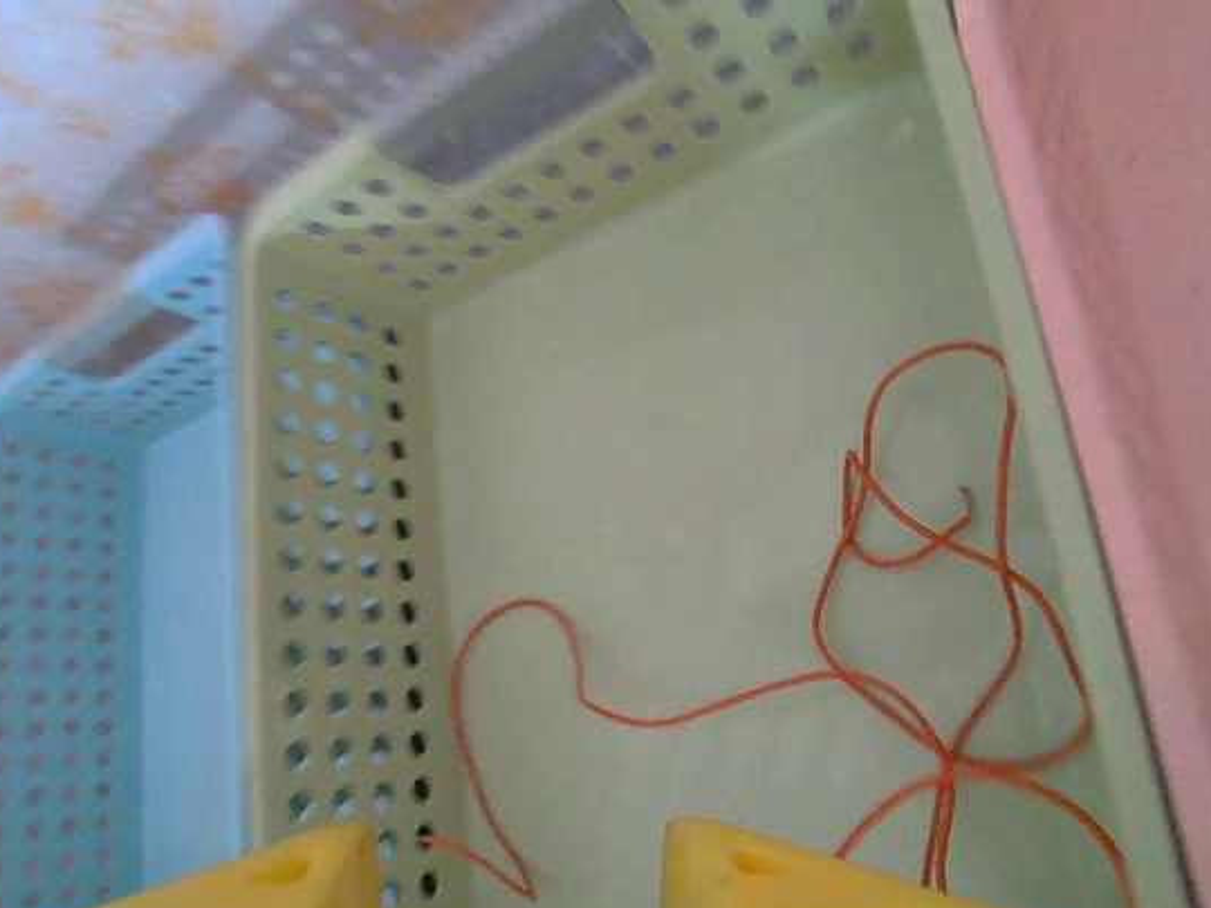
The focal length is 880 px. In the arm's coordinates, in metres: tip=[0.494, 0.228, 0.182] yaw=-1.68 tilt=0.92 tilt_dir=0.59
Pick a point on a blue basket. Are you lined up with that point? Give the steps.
Blue basket: pixel (81, 675)
Spot straight below the gripper: (933, 778)
Offset right in the image ~ -0.372 m
Offset up in the image ~ 0.032 m
Image right, in the arm's axes = (cos(yaw), sin(yaw)) = (cos(-1.68), sin(-1.68)) = (-0.109, -0.994)
Image up, in the arm's axes = (-sin(yaw), cos(yaw)) = (0.994, -0.109)
Move = offset right * image right + offset up * image up = -0.372 * (-0.109, -0.994) + 0.032 * (0.994, -0.109) = (0.072, 0.366) m
Target = tip + move = (0.494, 0.228) + (0.072, 0.366) = (0.566, 0.594) m
Length of the move = sqrt(0.072**2 + 0.366**2) = 0.373 m
Lined up (within 0.02 m)? 0.373 >= 0.02, so no
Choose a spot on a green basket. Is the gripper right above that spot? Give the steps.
Green basket: pixel (328, 563)
Spot straight below the gripper: (933, 778)
Offset right in the image ~ -0.169 m
Offset up in the image ~ 0.064 m
Image right, in the arm's axes = (cos(yaw), sin(yaw)) = (cos(-1.68), sin(-1.68)) = (-0.109, -0.994)
Image up, in the arm's axes = (-sin(yaw), cos(yaw)) = (0.994, -0.109)
Move = offset right * image right + offset up * image up = -0.169 * (-0.109, -0.994) + 0.064 * (0.994, -0.109) = (0.082, 0.161) m
Target = tip + move = (0.494, 0.228) + (0.082, 0.161) = (0.576, 0.389) m
Length of the move = sqrt(0.082**2 + 0.161**2) = 0.181 m
Lined up (within 0.02 m)? 0.181 >= 0.02, so no
